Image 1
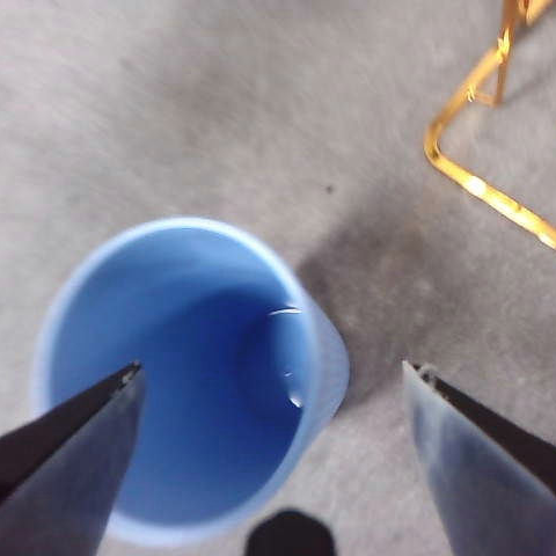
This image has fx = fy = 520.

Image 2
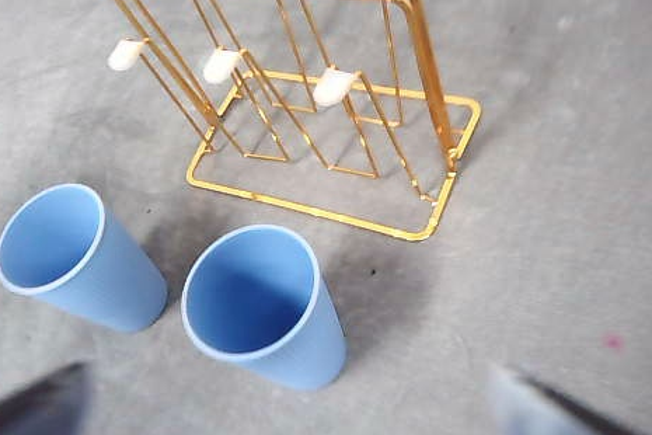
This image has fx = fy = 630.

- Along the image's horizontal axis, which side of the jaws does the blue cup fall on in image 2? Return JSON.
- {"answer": "left"}
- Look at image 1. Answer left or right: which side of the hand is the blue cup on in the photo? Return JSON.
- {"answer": "left"}
